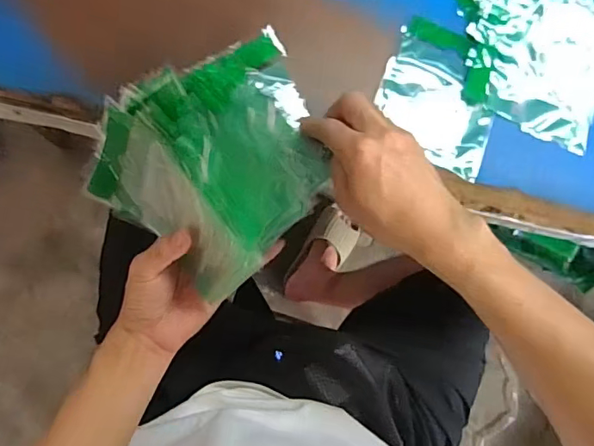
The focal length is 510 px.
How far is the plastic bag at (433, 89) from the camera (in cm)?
46.6
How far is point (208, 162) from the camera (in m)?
0.371
